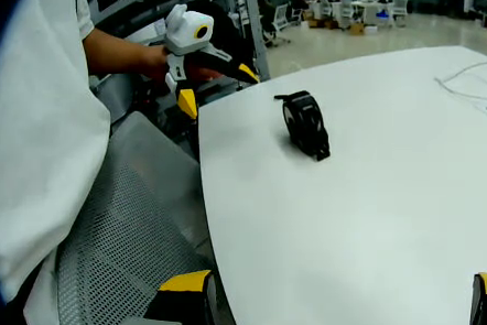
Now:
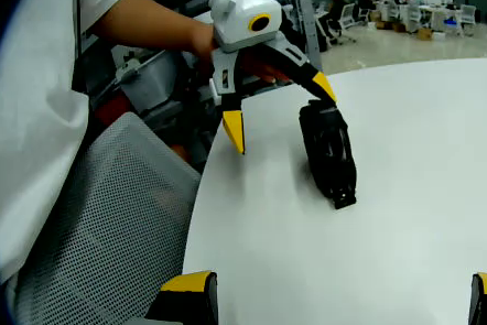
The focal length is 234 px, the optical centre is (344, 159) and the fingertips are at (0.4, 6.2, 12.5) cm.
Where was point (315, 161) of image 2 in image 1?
[301, 132]
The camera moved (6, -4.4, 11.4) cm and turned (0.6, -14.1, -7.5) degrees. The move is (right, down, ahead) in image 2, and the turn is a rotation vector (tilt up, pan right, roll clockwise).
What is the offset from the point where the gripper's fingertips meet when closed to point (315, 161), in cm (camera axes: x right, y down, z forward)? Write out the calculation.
In image 1: (301, 132)
Lens distortion: small
With the camera's turn undone = (301, 132) rotated by (-0.6, 14.1, 7.5) degrees = (363, 133)
Disparity in x = 363 - 315 = 48 px
Pixels from centre = 363 - 344 = 19 px
Depth = (focal length × move right - pixels from centre × move ahead) / disparity = (234 × 6 - 19 × 11.4) / 48 = (1404 - 216.6) / 48 = 1187.4 / 48 = 24.7 cm
Right of the camera = (x - centre x) × depth / focal length = (315 - 344) × 24.7 / 234 = -3.1 cm
Down from the camera = (y - centre y) × depth / focal length = (161 - 159) × 24.7 / 234 = 0.2 cm
Offset = (right, down, depth) - fingertips = (-3.1, 0.2, 24.7) - (0.4, 6.2, 12.5) = (-3.5, -6.0, 12.2) cm
Would the fingertips close on that exact spot? no
